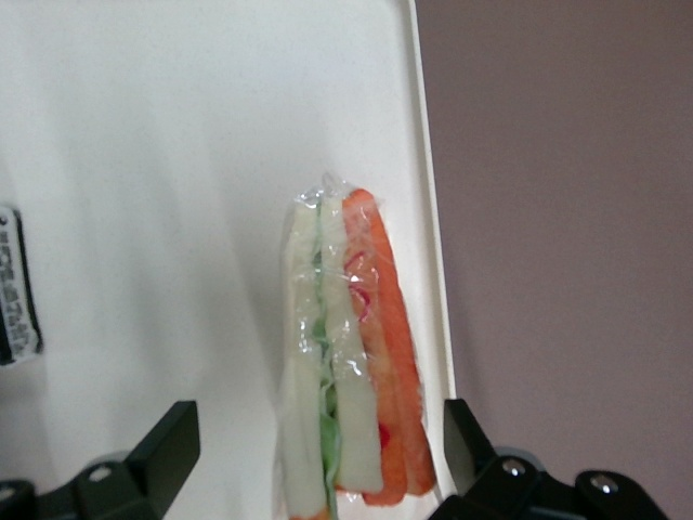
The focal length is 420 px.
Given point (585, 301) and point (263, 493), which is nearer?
point (263, 493)

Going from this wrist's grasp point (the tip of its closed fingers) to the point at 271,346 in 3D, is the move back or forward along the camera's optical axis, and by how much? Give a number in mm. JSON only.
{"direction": "forward", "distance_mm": 61}

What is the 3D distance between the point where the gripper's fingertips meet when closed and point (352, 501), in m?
0.096

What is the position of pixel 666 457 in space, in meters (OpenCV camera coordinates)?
(0.180, 0.113, 0.237)

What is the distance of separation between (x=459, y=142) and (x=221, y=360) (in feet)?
0.567

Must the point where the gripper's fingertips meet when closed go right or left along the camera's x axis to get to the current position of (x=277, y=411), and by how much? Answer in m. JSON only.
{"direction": "left", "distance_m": 0.028}

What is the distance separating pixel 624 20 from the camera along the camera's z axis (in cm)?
24.4

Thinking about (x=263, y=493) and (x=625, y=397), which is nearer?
(x=263, y=493)

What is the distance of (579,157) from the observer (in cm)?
23.8

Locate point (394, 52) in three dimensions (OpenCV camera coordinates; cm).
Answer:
(2.4, -11.4, 22.8)

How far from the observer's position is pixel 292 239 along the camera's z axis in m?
0.188

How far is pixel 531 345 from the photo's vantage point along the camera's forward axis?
0.231m

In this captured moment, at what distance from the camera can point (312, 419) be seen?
13.5cm

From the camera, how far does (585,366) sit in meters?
0.234

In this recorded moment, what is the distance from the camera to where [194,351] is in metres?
0.212

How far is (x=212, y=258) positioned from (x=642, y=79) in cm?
26.7

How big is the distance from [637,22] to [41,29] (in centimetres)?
32.9

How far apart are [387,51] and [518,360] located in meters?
0.185

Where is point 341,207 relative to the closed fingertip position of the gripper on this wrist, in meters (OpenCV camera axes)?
(0.005, -0.078, 0.040)

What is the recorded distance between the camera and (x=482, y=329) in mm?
228

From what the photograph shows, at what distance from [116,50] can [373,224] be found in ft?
0.532

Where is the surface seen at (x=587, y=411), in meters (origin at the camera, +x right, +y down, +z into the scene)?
(0.133, 0.085, 0.233)

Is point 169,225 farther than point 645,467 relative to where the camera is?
No

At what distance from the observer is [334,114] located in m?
0.224

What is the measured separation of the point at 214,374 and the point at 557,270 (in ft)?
0.637
